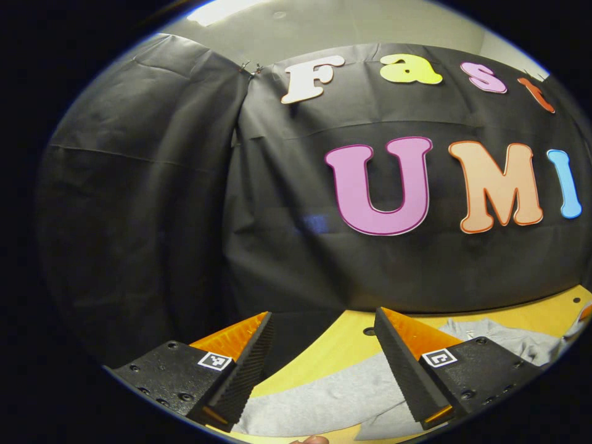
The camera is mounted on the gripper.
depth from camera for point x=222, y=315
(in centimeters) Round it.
63 centimeters
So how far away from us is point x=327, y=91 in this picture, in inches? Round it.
23 inches
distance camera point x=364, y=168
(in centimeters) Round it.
54 centimeters
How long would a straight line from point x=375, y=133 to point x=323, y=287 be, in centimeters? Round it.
60 centimeters
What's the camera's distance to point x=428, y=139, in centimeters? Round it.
44 centimeters
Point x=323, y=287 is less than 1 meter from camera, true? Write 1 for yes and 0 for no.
1
